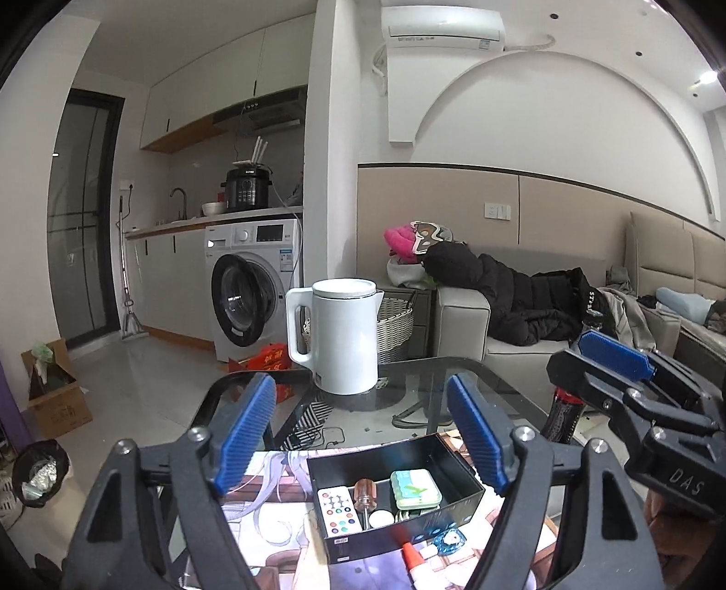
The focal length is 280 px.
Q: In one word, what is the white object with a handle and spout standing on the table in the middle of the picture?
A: Kettle
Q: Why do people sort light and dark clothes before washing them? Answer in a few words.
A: to stop colours running
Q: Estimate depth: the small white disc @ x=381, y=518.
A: roughly 0.26 m
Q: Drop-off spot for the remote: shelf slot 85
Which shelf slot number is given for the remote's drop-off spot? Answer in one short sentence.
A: The remote should go in shelf slot 85.
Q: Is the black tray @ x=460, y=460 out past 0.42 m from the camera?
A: no
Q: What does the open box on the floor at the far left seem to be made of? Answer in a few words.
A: brown cardboard
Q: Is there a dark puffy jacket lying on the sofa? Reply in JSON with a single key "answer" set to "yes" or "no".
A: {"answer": "yes"}
